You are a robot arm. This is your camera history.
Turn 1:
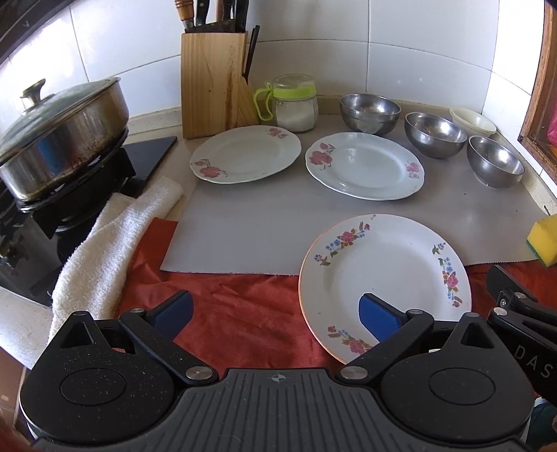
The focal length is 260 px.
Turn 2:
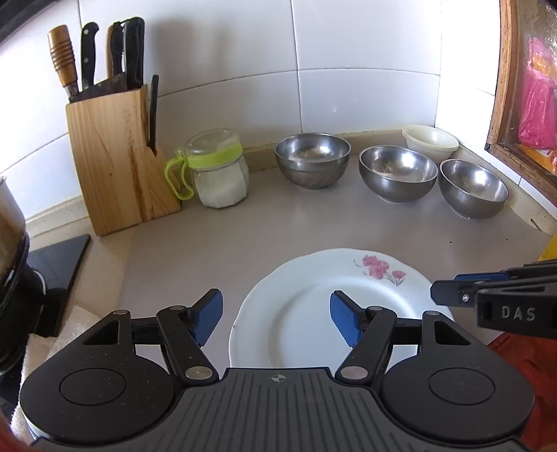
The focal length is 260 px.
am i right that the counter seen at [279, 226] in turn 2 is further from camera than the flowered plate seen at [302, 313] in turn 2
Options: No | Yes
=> Yes
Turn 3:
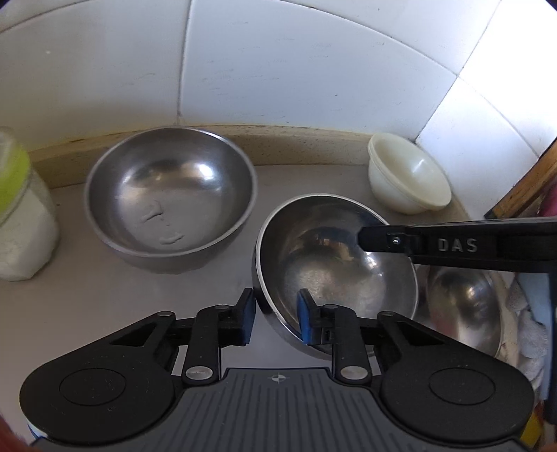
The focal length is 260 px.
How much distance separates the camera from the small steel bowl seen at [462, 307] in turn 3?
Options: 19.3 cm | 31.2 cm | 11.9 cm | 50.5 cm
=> 19.3 cm
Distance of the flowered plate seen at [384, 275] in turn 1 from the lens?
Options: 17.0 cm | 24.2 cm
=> 24.2 cm
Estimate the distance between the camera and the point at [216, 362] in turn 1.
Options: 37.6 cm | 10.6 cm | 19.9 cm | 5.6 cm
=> 19.9 cm
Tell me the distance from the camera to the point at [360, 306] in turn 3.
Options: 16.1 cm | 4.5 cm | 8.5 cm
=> 16.1 cm
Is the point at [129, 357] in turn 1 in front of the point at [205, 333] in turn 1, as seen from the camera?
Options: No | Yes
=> Yes
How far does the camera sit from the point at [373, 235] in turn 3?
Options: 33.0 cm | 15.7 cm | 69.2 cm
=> 15.7 cm
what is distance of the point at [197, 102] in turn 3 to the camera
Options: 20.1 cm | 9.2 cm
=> 20.1 cm
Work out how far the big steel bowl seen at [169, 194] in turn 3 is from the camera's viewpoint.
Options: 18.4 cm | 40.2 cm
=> 18.4 cm
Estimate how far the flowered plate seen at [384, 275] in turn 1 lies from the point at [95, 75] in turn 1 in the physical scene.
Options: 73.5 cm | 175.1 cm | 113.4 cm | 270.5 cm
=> 73.5 cm
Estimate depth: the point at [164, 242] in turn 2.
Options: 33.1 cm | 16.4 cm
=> 33.1 cm
